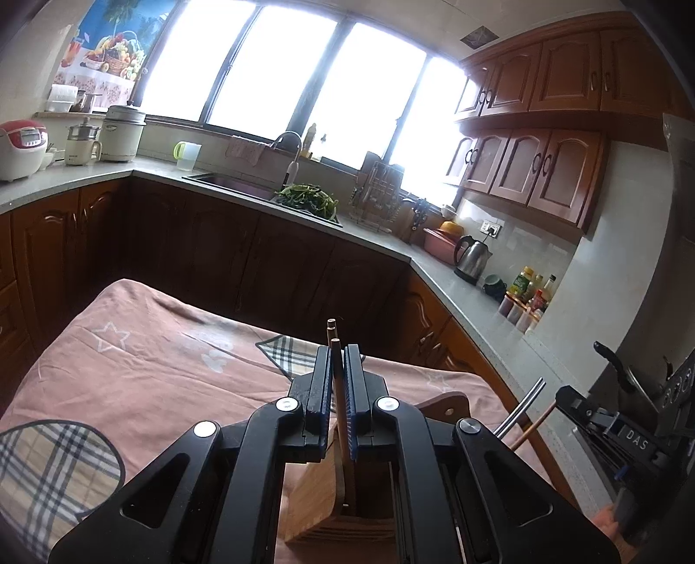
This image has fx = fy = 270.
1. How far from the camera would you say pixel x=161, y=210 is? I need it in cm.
101.5cm, roughly.
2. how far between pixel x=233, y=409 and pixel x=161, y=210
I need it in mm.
I'd say 1115mm.
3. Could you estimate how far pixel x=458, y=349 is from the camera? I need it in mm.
Roughly 747mm from the viewpoint.
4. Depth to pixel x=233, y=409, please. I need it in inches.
10.9in.
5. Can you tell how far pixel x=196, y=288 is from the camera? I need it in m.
Looks like 1.200m.
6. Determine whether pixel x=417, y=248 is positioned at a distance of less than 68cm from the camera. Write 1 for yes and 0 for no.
0
